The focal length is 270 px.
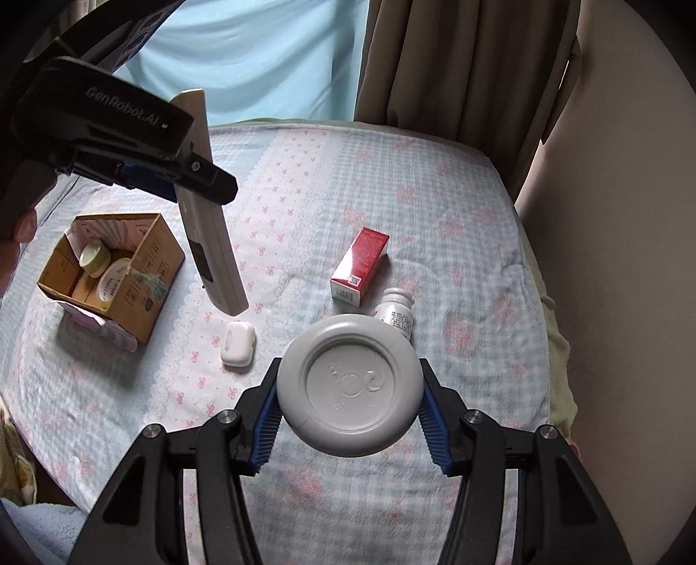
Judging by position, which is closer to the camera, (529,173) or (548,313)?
(548,313)

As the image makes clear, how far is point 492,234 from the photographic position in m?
0.419

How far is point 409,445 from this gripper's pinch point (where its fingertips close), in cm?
19.4

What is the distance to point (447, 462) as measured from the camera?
6.2 centimetres

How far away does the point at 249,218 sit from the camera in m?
0.425

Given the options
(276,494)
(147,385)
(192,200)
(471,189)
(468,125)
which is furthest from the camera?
(468,125)

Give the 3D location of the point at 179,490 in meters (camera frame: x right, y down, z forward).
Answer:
(-0.051, 0.060, 0.052)

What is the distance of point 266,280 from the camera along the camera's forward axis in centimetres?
36.4

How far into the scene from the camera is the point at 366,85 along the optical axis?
0.584 m

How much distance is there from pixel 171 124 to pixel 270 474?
0.311m

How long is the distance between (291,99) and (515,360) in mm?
1008

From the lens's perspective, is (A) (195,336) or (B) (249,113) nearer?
(A) (195,336)

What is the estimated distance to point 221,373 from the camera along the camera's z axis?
0.964 feet

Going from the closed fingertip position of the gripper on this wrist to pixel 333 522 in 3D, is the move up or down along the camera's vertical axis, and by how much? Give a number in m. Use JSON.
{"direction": "down", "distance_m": 0.206}

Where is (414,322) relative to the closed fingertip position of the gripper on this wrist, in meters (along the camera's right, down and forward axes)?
(0.087, 0.002, 0.211)

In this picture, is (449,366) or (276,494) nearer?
(276,494)

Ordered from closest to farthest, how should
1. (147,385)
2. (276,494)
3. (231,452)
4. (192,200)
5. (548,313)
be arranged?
(231,452), (192,200), (276,494), (147,385), (548,313)

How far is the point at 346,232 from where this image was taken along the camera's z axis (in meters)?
0.411

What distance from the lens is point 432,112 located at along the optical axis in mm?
618

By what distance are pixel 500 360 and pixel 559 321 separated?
0.364 metres

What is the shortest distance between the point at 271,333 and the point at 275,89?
0.893m

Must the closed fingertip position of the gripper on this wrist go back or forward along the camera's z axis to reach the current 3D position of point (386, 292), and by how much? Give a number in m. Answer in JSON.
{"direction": "forward", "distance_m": 0.200}

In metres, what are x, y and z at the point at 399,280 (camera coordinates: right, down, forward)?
(0.074, -0.017, 0.371)

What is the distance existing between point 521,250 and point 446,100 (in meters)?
0.497

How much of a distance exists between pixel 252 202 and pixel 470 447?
484mm

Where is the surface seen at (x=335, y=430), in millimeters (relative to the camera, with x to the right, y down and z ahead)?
(-4, 48, 84)

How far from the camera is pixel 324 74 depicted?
68.4 centimetres
